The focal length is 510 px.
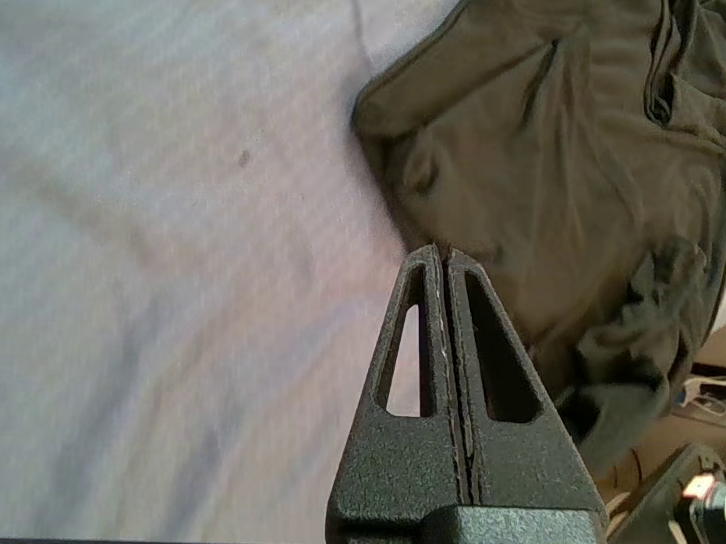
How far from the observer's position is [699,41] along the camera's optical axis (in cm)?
40.6

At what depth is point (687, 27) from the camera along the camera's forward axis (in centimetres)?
40.0

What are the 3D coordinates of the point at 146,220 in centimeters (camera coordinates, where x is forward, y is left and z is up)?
(20.9, 8.7, 2.1)

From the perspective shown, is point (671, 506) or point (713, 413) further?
point (713, 413)

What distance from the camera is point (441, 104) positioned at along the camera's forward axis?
291mm

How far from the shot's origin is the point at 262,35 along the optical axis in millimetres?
238

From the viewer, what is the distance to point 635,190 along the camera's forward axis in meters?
0.363

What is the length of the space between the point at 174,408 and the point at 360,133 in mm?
158

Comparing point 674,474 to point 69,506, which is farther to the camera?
point 674,474

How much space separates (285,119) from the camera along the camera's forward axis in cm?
24.1

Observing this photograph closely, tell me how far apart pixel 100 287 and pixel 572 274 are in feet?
0.913

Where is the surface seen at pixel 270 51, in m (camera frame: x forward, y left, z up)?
(0.239, 0.043, 0.102)

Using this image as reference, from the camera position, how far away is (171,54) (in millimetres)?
216

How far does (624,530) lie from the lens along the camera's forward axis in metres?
0.460

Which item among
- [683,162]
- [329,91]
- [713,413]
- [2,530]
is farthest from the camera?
[713,413]

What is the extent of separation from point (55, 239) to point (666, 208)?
1.322 ft

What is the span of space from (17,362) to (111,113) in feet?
0.323

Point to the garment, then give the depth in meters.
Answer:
[581,165], 0.346 meters
